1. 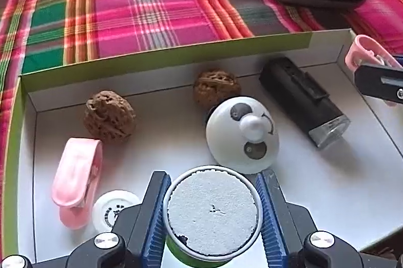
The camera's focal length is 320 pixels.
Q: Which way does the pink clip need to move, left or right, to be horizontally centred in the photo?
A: Left
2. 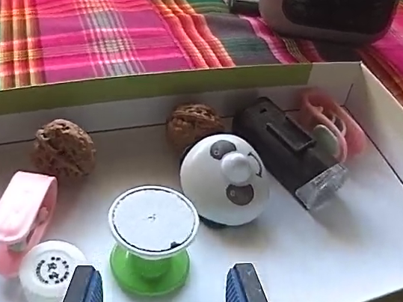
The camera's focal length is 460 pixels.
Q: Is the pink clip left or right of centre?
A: Left
